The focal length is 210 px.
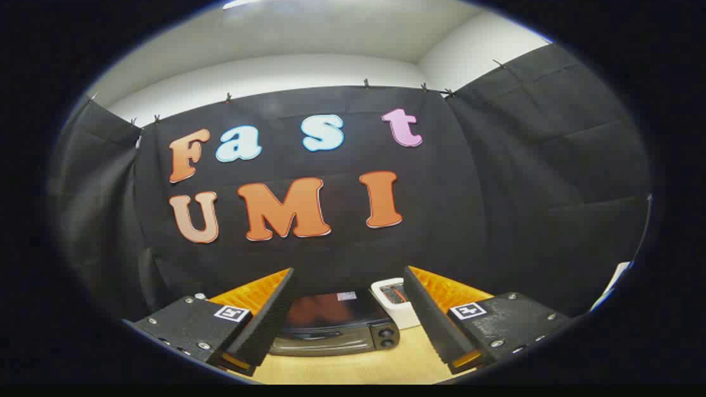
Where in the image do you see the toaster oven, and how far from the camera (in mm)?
(335,325), 389 mm

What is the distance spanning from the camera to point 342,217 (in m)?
0.942

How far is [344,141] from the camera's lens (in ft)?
3.281

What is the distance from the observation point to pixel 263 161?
3.020 feet

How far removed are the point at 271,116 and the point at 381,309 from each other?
1088 mm

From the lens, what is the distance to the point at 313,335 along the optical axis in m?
0.356

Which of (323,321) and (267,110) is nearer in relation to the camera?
(323,321)

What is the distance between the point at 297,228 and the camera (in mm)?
904

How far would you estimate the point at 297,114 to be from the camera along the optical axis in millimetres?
988

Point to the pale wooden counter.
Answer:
(351, 369)

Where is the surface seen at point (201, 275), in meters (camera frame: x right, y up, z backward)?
(-0.786, -0.462, -0.791)

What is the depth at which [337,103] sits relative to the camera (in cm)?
103.8

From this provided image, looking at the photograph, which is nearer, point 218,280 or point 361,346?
point 361,346

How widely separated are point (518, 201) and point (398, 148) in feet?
2.418

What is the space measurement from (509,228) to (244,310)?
1.218m

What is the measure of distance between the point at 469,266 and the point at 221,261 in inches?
52.29

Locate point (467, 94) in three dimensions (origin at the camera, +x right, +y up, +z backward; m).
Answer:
(0.780, 0.808, -1.088)

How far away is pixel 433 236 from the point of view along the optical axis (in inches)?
39.58
